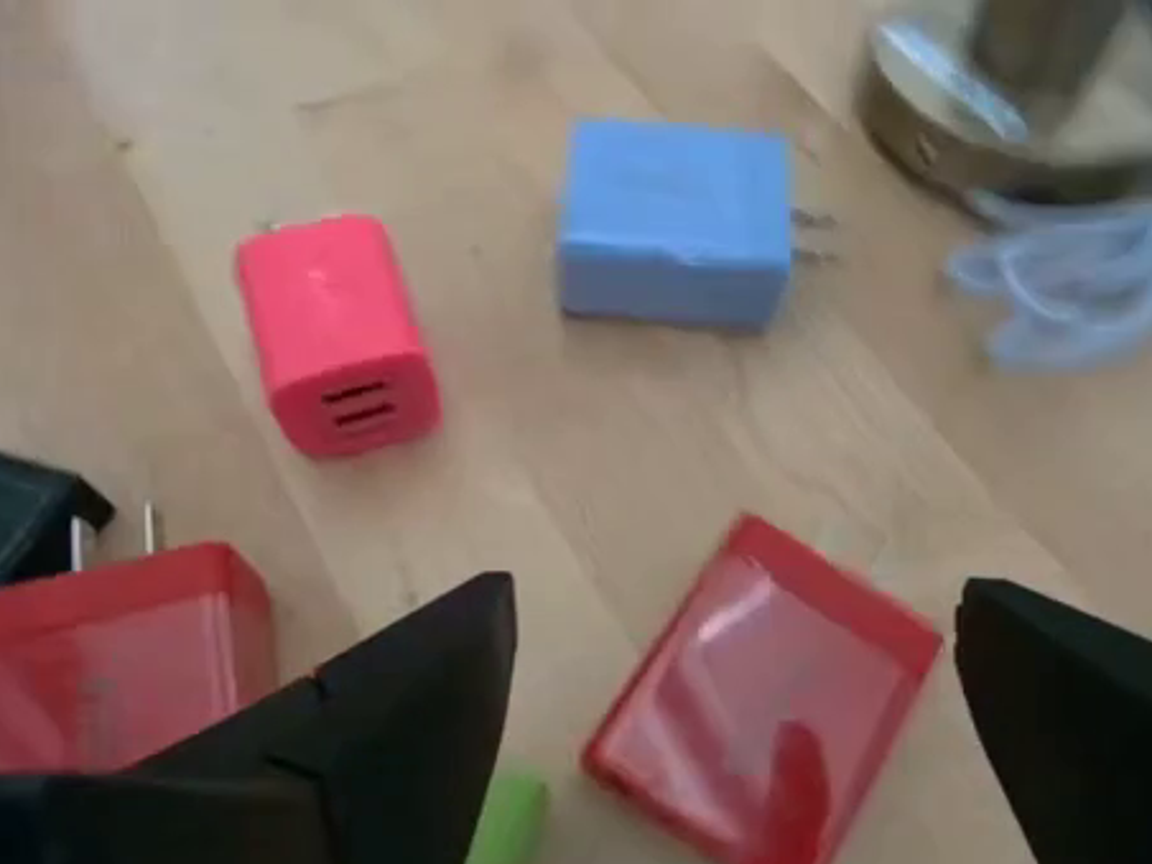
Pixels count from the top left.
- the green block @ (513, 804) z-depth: 0.134 m
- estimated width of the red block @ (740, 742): 0.043 m
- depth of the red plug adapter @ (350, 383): 0.162 m
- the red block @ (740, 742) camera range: 0.138 m
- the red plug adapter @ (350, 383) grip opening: 0.030 m
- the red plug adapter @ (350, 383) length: 0.047 m
